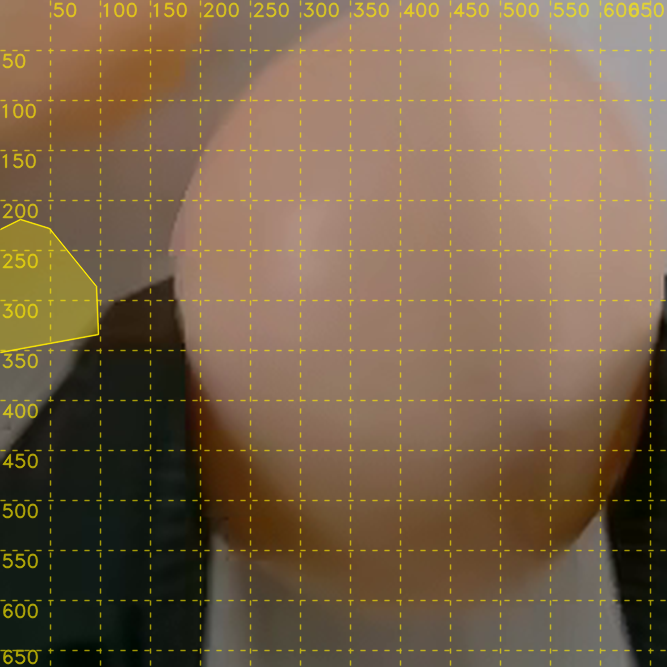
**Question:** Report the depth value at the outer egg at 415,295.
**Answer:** 6.9 centimetres

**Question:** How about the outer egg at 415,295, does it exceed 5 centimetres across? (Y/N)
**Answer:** N

